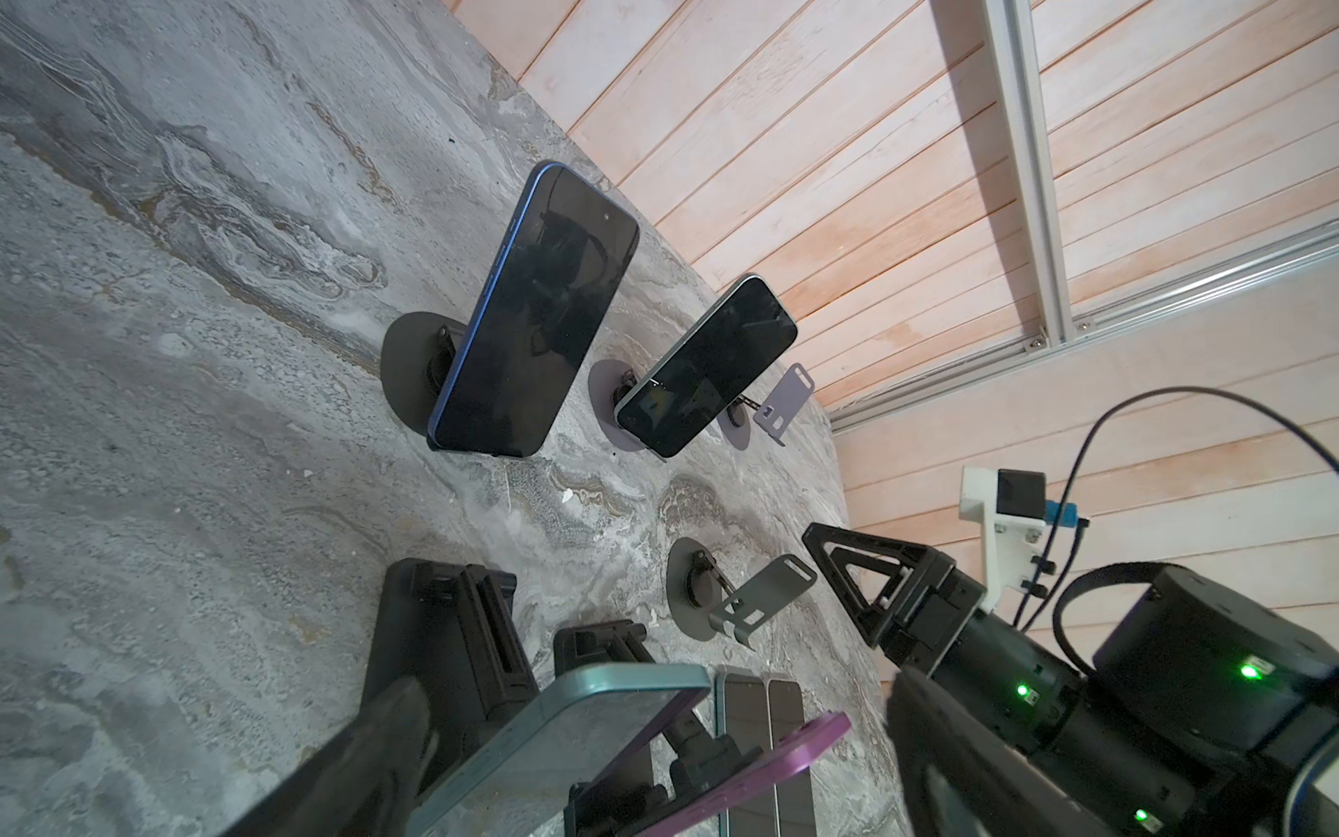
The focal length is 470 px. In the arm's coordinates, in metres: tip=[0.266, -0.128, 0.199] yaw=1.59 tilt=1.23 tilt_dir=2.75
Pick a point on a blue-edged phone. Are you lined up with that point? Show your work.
Blue-edged phone: pixel (536, 311)
Where the gripper would land, going straight down: (328, 723)
Gap right in the picture ≈ 0.006 m
Gap up in the picture ≈ 0.165 m
Picture right, in the arm's axes = (cos(yaw), sin(yaw)) = (cos(1.59), sin(1.59)) = (-0.019, 1.000)
Picture up, in the arm's axes = (-sin(yaw), cos(yaw)) = (-1.000, -0.019)
Move = gap right × picture right + gap up × picture up = 0.006 × (-0.019, 1.000) + 0.165 × (-1.000, -0.019) = (-0.165, 0.003) m
Goal = tip + move = (0.266, -0.128) + (-0.165, 0.003) = (0.101, -0.125) m
Distance to move = √((-0.165)² + 0.003²) = 0.165 m
Lined up (within 0.02 m)? 0.165 ≥ 0.02, so no
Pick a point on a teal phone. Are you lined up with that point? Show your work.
Teal phone: pixel (565, 739)
Where the gripper would land, going straight down: (328, 723)
Gap right in the picture ≈ 0.029 m
Gap up in the picture ≈ -0.006 m
Picture right, in the arm's axes = (cos(yaw), sin(yaw)) = (cos(1.59), sin(1.59)) = (-0.019, 1.000)
Picture up, in the arm's axes = (-sin(yaw), cos(yaw)) = (-1.000, -0.019)
Move = gap right × picture right + gap up × picture up = 0.029 × (-0.019, 1.000) + (-0.006) × (-1.000, -0.019) = (0.005, 0.029) m
Goal = tip + move = (0.266, -0.128) + (0.005, 0.029) = (0.271, -0.099) m
Distance to move = √(0.005² + 0.029²) = 0.029 m
Lined up (within 0.02 m)? 0.029 ≥ 0.02, so no
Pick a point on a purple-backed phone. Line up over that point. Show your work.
Purple-backed phone: pixel (793, 758)
Where the gripper would land, going straight down: (328, 723)
Gap right in the picture ≈ 0.131 m
Gap up in the picture ≈ -0.012 m
Picture right, in the arm's axes = (cos(yaw), sin(yaw)) = (cos(1.59), sin(1.59)) = (-0.019, 1.000)
Picture up, in the arm's axes = (-sin(yaw), cos(yaw)) = (-1.000, -0.019)
Move = gap right × picture right + gap up × picture up = 0.131 × (-0.019, 1.000) + (-0.012) × (-1.000, -0.019) = (0.010, 0.131) m
Goal = tip + move = (0.266, -0.128) + (0.010, 0.131) = (0.276, 0.003) m
Distance to move = √(0.010² + 0.131²) = 0.131 m
Lined up before moving (within 0.02 m)? 0.131 ≥ 0.02, so no
